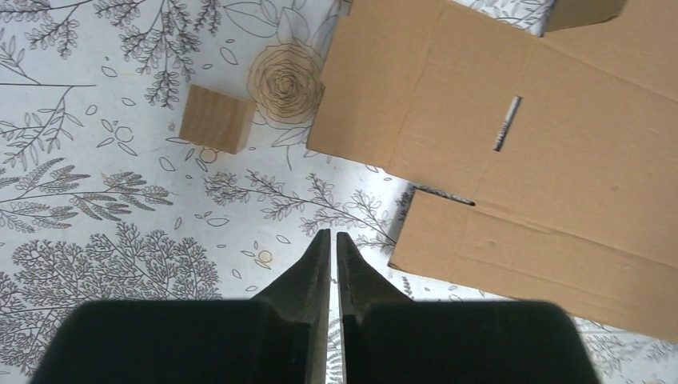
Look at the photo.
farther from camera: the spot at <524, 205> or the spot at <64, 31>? the spot at <524, 205>
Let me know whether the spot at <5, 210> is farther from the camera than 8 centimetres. yes
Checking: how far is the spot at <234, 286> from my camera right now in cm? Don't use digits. nineteen centimetres
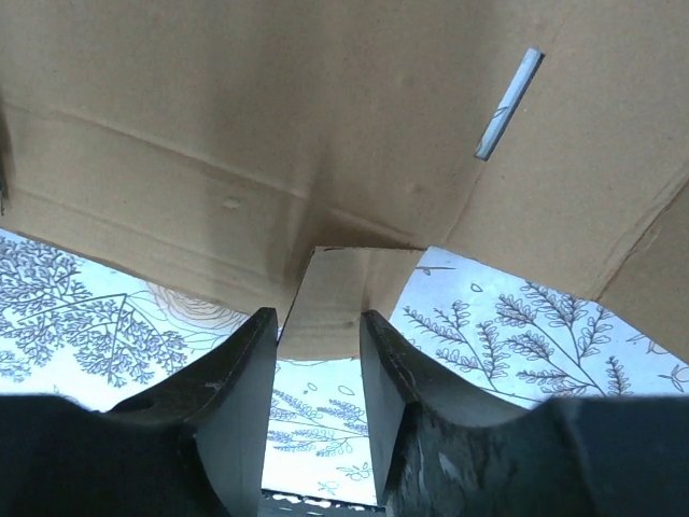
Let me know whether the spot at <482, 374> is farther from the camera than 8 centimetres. yes
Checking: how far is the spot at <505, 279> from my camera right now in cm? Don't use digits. fifteen centimetres
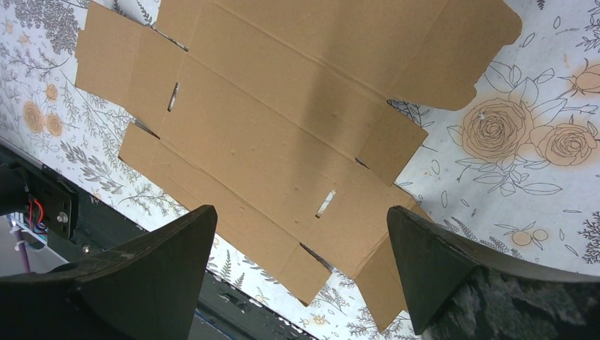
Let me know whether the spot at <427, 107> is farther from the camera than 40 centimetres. no
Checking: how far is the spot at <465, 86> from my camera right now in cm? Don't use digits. nineteen centimetres
